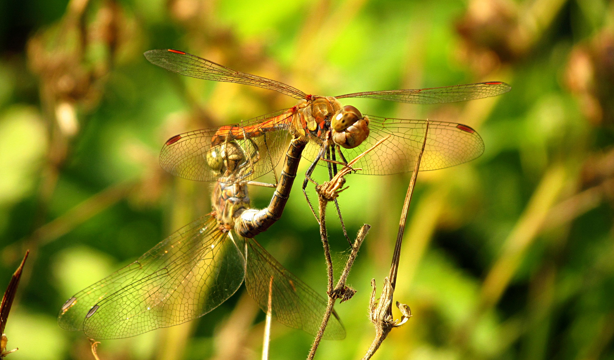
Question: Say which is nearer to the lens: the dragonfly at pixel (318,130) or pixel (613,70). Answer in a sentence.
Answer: In this photo, of the dragonfly at pixel (318,130) and pixel (613,70), the one closer to the camera is the dragonfly at pixel (318,130).

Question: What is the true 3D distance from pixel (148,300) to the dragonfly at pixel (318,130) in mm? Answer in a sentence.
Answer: The 3D distance between pixel (148,300) and the dragonfly at pixel (318,130) comes to 40 mm.

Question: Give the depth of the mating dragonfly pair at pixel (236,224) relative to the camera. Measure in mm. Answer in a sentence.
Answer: The distance from the camera to the mating dragonfly pair at pixel (236,224) is 113 mm.

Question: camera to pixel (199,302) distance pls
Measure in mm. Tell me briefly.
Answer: Pixel (199,302) appears at a camera distance of 115 mm.

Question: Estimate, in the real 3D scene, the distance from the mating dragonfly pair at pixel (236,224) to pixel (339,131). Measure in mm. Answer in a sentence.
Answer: The mating dragonfly pair at pixel (236,224) and pixel (339,131) are 23 mm apart.

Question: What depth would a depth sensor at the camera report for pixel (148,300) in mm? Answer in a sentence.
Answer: Relative to the camera, pixel (148,300) sits at a depth of 115 mm.

